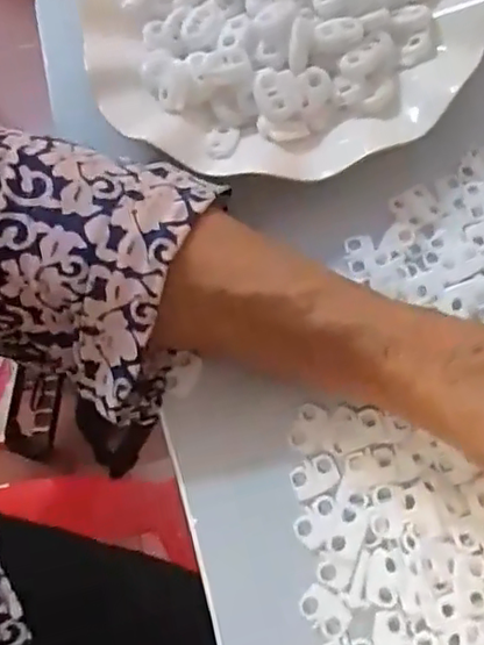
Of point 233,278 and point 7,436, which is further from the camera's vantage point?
point 7,436

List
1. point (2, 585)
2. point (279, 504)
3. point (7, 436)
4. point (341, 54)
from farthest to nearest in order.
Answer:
point (7, 436)
point (2, 585)
point (341, 54)
point (279, 504)

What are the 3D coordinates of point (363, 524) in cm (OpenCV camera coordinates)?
(4.4, 7.2, 26.1)

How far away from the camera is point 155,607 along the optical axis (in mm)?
495

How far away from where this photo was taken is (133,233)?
0.834 feet

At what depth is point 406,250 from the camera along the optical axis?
0.947ft

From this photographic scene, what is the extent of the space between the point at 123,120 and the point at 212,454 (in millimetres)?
149

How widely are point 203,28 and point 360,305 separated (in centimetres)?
16.2

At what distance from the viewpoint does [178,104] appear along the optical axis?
1.023 feet

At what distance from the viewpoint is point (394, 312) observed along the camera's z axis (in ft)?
0.755

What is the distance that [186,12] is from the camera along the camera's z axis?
32.0 centimetres

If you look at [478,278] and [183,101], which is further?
[183,101]

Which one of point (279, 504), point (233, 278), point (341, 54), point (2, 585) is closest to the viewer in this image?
point (233, 278)

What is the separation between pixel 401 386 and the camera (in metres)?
0.217

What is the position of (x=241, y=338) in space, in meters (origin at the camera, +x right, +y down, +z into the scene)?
(0.000, 0.005, 0.259)

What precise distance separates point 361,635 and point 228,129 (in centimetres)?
20.3

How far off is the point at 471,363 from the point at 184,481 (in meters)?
0.126

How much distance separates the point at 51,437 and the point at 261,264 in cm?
84.3

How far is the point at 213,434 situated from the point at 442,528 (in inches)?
3.62

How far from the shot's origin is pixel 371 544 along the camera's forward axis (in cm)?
25.9

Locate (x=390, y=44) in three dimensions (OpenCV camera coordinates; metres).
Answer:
(0.066, -0.125, 0.304)

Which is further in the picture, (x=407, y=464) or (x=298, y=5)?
(x=298, y=5)

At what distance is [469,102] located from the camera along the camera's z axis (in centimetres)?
28.9
